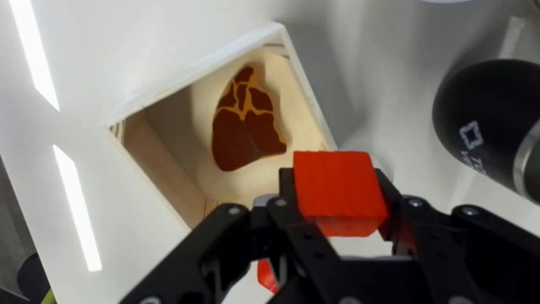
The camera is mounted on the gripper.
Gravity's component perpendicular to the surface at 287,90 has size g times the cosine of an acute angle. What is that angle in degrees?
4 deg
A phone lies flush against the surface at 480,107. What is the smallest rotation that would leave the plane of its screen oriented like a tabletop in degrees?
88 deg
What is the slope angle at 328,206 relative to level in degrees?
71 deg
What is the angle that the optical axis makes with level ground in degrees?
63 deg
